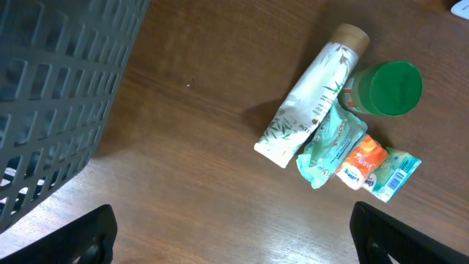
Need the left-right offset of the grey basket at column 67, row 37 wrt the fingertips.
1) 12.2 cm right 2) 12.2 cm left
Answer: 2) 12.2 cm left
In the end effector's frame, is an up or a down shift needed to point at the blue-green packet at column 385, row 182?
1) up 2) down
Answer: 2) down
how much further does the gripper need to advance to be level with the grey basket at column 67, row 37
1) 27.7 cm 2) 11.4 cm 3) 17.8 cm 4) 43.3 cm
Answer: 2) 11.4 cm
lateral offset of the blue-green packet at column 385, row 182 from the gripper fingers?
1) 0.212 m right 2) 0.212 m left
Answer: 1) 0.212 m right
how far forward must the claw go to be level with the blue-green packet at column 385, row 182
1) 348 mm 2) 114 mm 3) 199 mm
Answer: 3) 199 mm
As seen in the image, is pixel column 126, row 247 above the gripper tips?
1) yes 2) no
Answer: 2) no
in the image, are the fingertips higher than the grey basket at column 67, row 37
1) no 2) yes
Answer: 1) no
